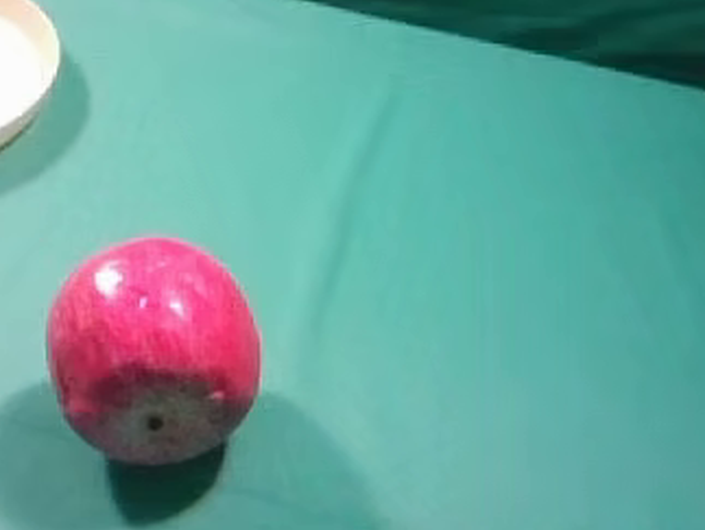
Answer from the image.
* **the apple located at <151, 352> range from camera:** 36 cm
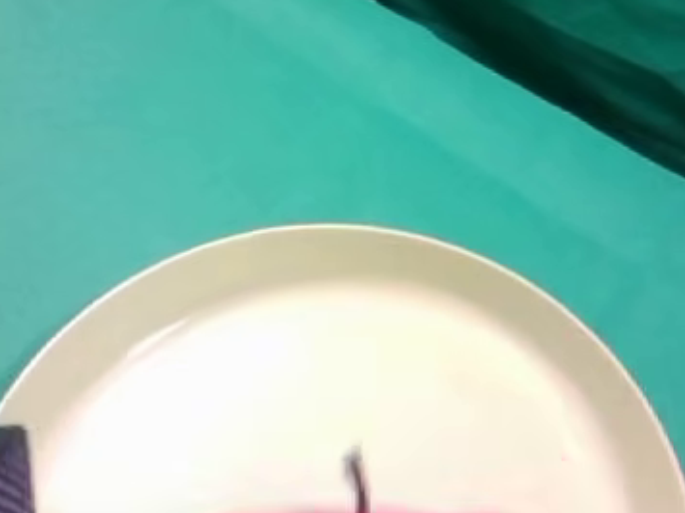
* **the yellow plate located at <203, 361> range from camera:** 29 cm
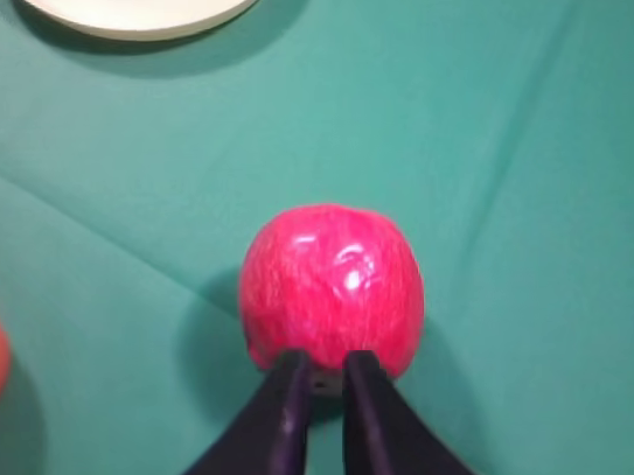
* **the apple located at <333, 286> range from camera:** 20 cm
